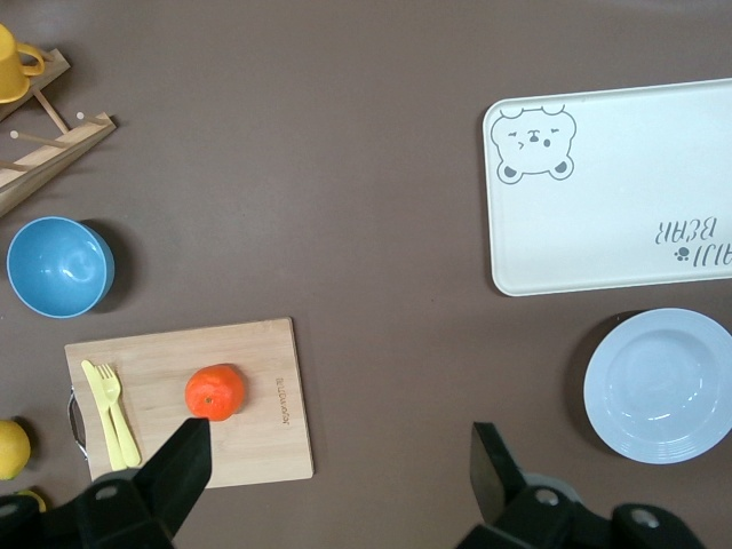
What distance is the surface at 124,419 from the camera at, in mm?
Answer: Its depth is about 636 mm.
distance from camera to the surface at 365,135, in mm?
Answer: It's roughly 606 mm from the lens.
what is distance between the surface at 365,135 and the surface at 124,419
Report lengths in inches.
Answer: Estimated: 20.9 in.
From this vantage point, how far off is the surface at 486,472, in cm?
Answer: 13.0 cm or so.
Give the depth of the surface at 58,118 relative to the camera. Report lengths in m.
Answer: Approximately 0.608 m.
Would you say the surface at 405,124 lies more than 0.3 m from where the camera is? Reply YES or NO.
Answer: YES
